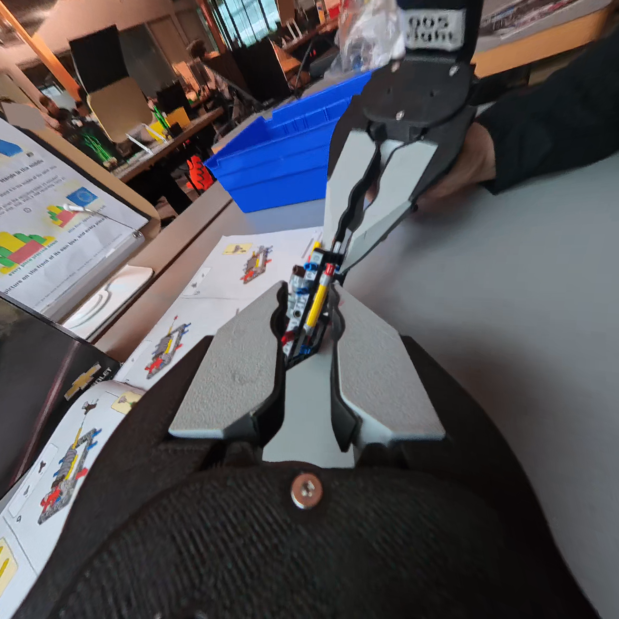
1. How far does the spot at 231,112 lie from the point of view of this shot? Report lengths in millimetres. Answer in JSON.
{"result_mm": 2560}
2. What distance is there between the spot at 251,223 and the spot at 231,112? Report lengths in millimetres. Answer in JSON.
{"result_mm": 2850}
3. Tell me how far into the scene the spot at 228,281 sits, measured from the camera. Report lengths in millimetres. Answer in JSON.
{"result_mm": 345}
